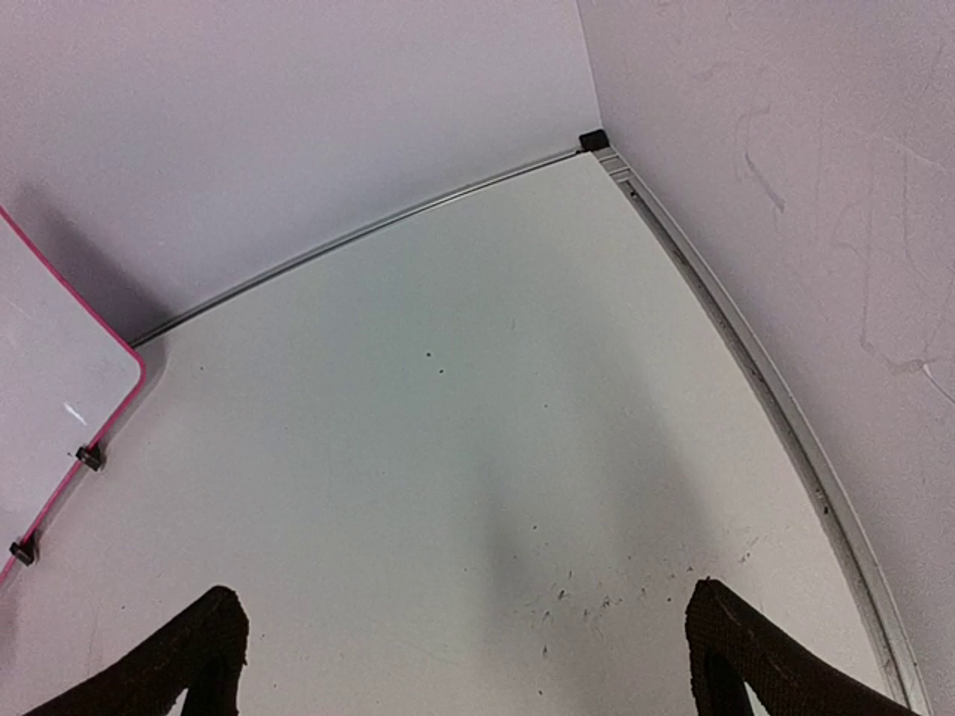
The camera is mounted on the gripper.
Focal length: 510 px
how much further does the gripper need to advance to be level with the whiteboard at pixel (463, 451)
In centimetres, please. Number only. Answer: 22.1
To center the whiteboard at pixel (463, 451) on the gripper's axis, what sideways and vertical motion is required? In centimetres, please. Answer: left 0.3, down 12.2
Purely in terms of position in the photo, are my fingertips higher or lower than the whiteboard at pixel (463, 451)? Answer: lower
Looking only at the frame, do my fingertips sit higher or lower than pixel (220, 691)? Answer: higher
